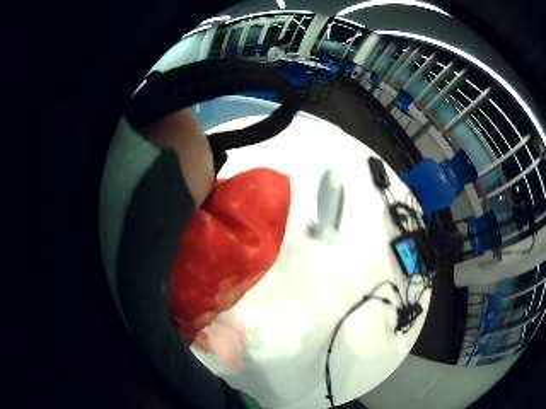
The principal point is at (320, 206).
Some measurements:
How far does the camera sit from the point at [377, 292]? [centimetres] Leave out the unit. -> 30.5
